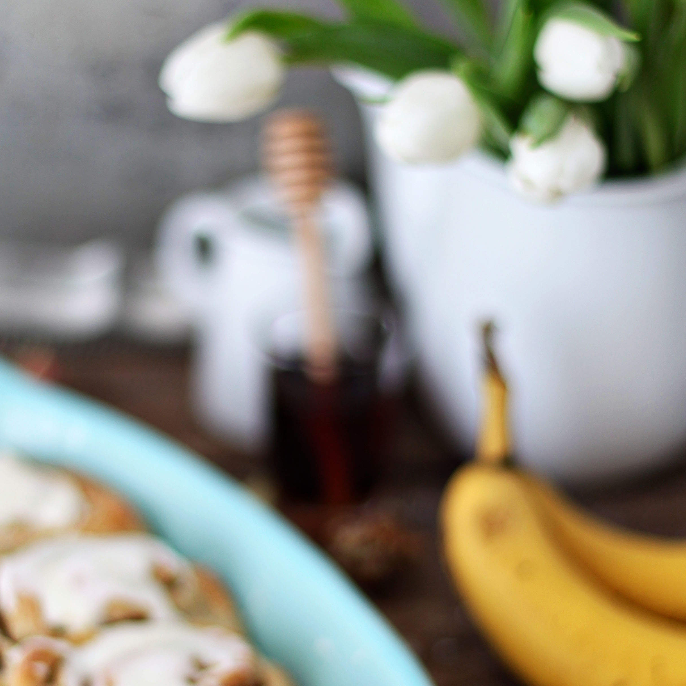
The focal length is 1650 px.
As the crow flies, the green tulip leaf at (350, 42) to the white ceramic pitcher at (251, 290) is twelve centimetres.
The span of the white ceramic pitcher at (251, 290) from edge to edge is eight centimetres.
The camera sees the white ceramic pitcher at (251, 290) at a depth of sixty-two centimetres.
